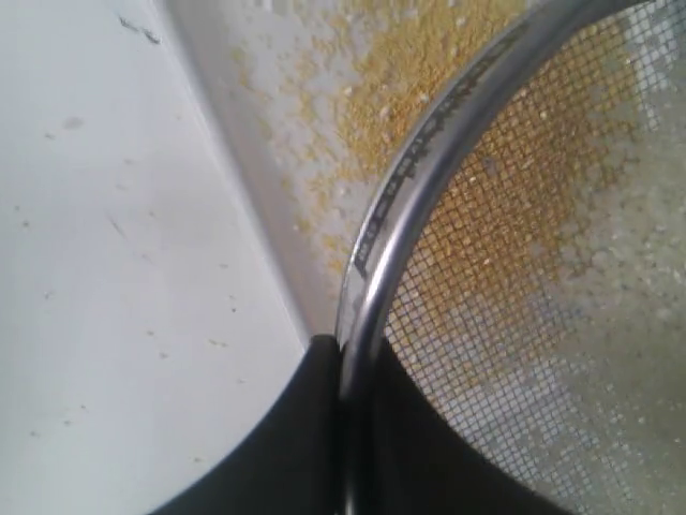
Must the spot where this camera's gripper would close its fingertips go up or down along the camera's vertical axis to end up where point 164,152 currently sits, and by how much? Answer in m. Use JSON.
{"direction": "up", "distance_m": 0.061}

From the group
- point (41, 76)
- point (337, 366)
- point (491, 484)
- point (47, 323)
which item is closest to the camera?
point (491, 484)

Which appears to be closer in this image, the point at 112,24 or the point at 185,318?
the point at 112,24

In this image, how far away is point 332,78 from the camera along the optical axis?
0.196 meters

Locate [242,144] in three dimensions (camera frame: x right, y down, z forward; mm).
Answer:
(-36, -33, 194)

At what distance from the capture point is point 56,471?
0.211 meters

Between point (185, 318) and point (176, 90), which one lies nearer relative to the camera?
point (176, 90)

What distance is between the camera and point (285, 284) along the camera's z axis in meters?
0.213

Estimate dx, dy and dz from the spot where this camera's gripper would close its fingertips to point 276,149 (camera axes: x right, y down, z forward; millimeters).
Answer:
(-26, -63, 79)

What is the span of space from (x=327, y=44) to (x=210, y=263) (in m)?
0.093

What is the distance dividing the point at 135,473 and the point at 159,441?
0.017 m

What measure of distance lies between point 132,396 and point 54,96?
0.116 meters

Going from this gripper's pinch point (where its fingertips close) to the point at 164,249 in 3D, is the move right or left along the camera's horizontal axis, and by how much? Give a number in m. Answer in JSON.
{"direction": "left", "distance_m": 0.068}

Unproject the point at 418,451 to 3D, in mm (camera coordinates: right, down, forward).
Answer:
(11, 30, 73)

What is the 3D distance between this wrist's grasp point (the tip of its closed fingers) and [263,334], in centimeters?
10.4

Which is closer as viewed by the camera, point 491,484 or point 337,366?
point 491,484

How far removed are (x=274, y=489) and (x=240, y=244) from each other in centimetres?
14.8

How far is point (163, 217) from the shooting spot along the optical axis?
0.642 feet

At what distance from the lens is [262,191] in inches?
7.89

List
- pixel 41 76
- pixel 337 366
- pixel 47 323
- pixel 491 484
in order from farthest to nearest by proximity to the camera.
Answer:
pixel 47 323 → pixel 41 76 → pixel 337 366 → pixel 491 484

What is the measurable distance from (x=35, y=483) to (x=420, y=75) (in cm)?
22.0

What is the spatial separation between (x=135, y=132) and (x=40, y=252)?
5.4cm

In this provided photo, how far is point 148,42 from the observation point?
0.180 metres

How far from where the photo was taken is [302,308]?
0.713 feet

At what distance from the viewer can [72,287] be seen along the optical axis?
19.4cm

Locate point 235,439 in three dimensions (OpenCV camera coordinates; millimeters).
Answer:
(-45, 87, 225)

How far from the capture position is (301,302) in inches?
8.53
